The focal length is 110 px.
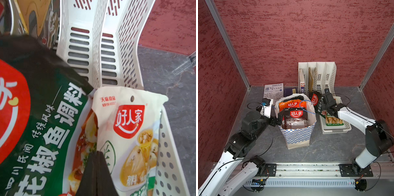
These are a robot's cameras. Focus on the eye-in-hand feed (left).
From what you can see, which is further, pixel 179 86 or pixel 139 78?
pixel 179 86

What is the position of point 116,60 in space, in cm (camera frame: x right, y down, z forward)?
(5.3, -10.2, 32.3)

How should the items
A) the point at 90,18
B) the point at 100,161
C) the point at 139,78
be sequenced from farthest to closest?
1. the point at 90,18
2. the point at 139,78
3. the point at 100,161

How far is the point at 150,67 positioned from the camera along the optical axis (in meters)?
0.36

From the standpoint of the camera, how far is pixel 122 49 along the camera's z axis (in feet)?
0.99

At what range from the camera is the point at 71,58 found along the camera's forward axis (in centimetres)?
29.3

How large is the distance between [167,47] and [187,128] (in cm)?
29.0

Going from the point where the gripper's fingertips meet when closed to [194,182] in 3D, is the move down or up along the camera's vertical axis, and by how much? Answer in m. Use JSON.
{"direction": "down", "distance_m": 0.128}

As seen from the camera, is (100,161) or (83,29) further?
(83,29)

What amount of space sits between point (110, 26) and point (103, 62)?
0.12 meters

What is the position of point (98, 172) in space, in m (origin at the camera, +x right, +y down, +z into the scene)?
(0.001, 0.046, 0.073)

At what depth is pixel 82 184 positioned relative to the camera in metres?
0.06

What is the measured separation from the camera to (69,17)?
317mm

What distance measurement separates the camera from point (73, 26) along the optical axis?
33.3 cm

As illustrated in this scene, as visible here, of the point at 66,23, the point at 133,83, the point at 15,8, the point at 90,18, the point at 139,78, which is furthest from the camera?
the point at 90,18

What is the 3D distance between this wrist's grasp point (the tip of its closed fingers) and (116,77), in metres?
0.24

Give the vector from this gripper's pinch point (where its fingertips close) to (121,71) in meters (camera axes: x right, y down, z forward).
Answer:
(0.066, -0.117, 0.205)

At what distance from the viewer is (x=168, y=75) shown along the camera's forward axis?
362 millimetres

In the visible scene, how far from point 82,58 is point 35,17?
0.14 m

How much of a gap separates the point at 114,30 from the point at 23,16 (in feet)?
0.91

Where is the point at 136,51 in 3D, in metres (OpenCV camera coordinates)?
(0.080, -0.092, 0.233)

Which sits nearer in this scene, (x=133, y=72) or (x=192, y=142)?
(x=133, y=72)

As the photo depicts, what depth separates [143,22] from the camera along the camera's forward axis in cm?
21.3

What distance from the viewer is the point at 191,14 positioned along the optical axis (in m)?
0.33

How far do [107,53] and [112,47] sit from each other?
0.03m

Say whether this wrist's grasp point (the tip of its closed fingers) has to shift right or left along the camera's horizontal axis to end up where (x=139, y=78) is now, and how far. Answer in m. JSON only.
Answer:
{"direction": "right", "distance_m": 0.083}

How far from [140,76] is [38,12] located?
0.21m
